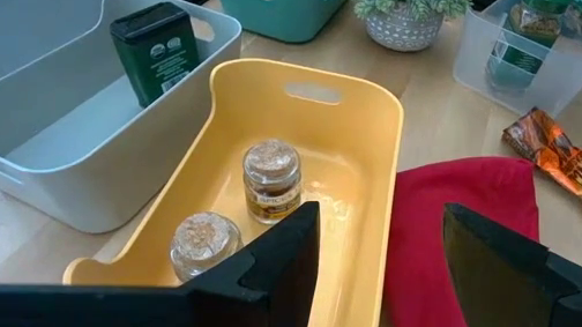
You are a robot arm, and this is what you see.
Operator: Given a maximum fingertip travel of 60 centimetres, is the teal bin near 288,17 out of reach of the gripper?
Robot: No
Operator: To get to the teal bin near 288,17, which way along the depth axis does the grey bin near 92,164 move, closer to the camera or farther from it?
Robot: Farther
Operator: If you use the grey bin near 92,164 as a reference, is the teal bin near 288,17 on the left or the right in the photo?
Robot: Right
